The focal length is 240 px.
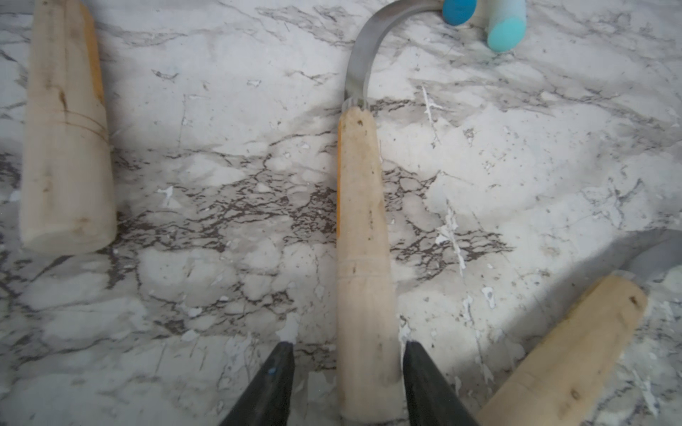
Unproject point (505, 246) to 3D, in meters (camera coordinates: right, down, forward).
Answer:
(0.089, 0.015, 0.133)

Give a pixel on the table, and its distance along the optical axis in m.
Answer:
(220, 166), 0.120 m

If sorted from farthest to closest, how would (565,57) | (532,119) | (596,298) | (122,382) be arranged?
1. (565,57)
2. (532,119)
3. (596,298)
4. (122,382)

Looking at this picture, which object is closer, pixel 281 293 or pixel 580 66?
pixel 281 293

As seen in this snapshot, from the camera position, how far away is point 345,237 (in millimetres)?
107

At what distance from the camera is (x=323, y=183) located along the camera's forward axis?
0.127 meters

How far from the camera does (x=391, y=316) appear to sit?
0.097 metres

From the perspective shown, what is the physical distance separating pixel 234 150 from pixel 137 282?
6.9cm

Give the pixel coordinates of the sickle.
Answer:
[363, 257]

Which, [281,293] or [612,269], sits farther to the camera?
[612,269]

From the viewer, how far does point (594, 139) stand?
17.8cm

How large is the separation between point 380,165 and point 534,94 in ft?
0.501

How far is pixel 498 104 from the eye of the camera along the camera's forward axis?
0.173 m

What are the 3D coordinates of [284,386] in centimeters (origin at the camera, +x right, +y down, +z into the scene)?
(-1.8, 4.7, 7.1)

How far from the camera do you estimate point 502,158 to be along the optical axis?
15.5 cm

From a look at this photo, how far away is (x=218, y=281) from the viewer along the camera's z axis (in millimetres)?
102

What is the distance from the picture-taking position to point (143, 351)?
9.0 cm

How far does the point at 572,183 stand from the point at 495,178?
5.8cm

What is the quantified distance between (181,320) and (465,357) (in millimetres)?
123
